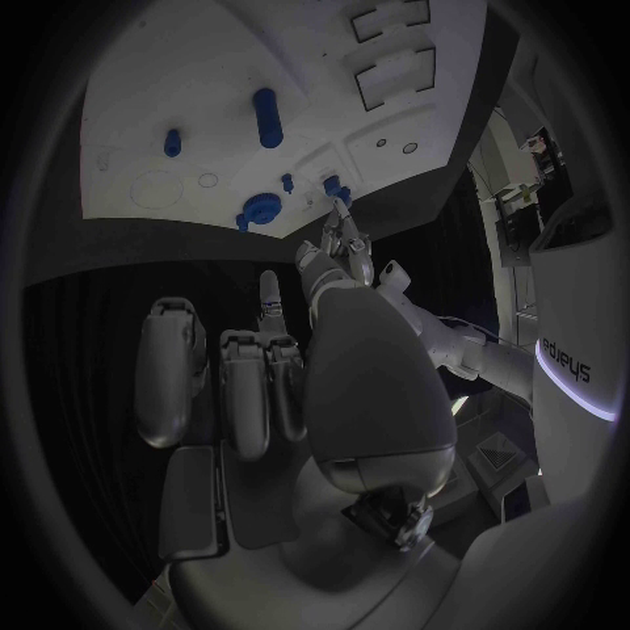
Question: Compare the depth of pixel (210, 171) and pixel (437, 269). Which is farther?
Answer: Farther: pixel (437, 269)

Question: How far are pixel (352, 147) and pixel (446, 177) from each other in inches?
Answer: About 10.8 inches, straight-line.

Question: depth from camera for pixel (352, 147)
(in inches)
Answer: The depth is 6.9 inches.

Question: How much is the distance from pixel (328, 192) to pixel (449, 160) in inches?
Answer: 9.5 inches

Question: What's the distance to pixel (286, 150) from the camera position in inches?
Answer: About 6.5 inches from the camera.

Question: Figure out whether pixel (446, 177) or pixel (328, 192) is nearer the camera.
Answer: Looks like pixel (328, 192).

